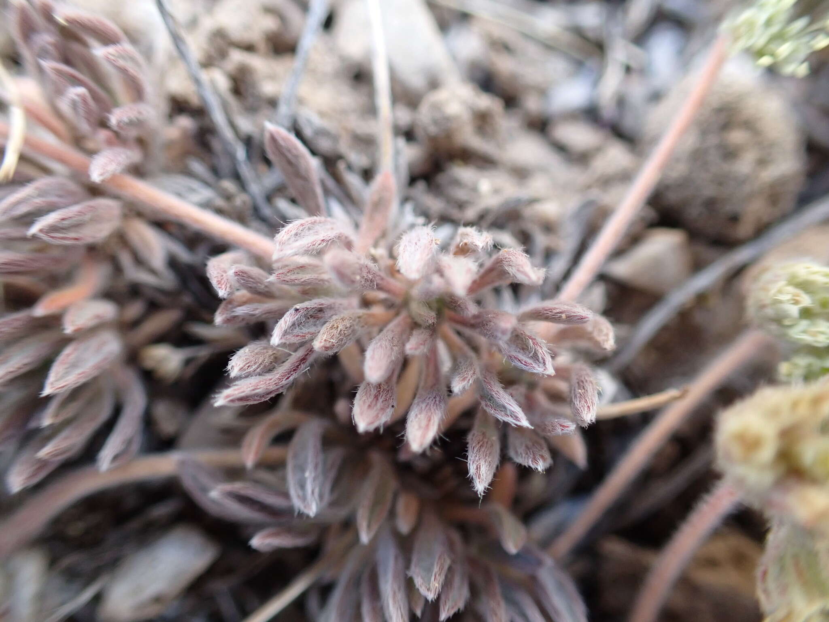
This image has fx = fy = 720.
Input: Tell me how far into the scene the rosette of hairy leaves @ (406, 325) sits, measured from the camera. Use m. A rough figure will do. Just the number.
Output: 0.05
